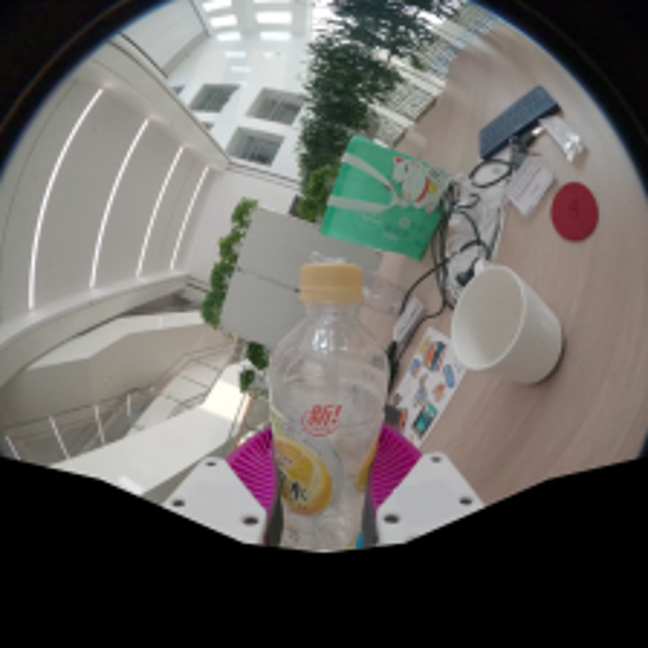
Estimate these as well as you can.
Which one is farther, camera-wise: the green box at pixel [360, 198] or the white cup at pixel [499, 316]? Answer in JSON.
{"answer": "green box"}

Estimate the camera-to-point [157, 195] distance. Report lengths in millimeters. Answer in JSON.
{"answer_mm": 5824}

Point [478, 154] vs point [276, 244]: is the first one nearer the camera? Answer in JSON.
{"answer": true}

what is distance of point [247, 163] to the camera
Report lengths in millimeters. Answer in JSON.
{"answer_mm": 7442}

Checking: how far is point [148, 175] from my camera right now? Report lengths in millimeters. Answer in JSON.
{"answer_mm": 4983}

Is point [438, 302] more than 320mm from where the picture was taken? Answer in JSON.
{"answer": true}

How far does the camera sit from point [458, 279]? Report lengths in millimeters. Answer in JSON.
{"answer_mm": 352}

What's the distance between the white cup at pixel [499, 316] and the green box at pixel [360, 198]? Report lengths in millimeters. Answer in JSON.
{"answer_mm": 397}

